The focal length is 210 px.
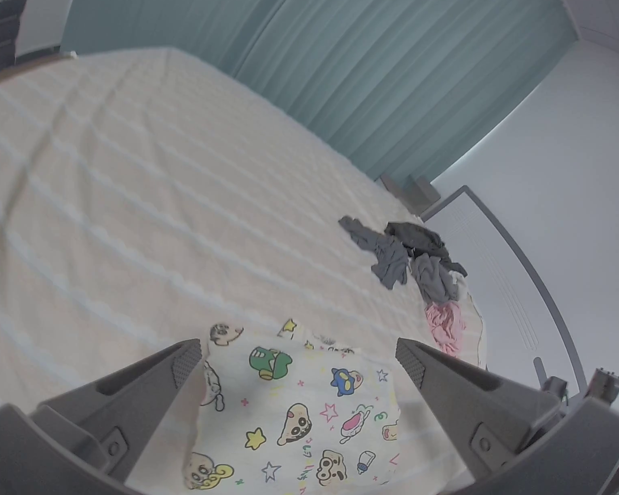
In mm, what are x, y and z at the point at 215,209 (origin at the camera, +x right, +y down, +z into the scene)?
(-163, -66, 337)

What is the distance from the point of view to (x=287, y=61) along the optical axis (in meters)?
1.003

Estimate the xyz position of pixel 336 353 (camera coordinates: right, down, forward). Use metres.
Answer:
(0.040, 0.152, 0.281)

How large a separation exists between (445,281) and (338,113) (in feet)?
4.000

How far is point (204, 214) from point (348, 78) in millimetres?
1344

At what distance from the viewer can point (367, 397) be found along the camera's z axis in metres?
0.256

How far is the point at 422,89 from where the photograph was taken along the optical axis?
1.101m

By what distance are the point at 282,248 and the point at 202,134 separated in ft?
1.135

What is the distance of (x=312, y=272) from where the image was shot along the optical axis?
1.339ft

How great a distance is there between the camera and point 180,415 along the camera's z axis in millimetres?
148

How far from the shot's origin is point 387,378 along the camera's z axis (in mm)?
307

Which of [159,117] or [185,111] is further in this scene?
[185,111]

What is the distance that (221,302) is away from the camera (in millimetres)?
257

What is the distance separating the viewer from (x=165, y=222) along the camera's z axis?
0.260 metres

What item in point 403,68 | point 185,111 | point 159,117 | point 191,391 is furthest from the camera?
point 403,68

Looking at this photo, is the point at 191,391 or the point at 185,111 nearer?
the point at 191,391

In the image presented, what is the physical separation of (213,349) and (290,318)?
0.137m

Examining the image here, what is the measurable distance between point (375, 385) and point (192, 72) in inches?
44.68

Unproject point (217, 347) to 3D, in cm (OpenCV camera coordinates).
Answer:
(-9.8, 11.0, 20.3)

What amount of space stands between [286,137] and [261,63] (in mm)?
767

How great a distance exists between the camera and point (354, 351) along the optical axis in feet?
1.017

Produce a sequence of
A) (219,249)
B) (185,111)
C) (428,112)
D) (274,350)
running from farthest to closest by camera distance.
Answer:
(428,112)
(185,111)
(219,249)
(274,350)

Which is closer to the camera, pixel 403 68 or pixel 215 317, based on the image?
pixel 215 317
